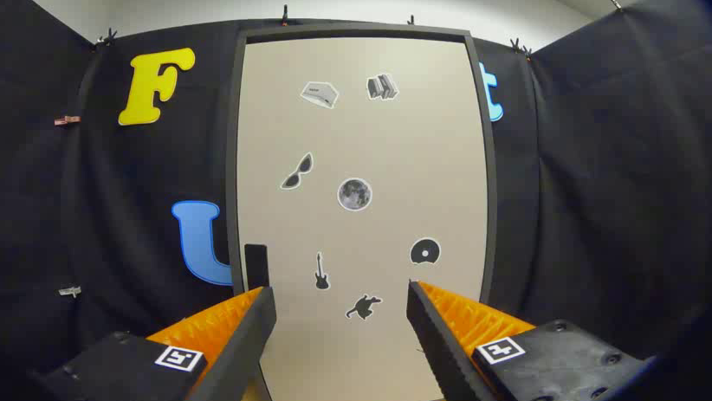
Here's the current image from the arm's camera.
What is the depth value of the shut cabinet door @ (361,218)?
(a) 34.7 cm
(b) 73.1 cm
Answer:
(a)
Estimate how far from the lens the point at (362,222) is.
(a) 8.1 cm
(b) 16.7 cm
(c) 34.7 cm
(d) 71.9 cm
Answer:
(c)
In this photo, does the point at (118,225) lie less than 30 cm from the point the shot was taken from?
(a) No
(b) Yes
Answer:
(a)
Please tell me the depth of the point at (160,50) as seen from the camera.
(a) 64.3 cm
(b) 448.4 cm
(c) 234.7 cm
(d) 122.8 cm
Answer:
(a)
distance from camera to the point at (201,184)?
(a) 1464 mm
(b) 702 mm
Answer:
(b)
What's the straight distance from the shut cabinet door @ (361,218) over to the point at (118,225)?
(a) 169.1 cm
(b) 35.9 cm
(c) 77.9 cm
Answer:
(c)
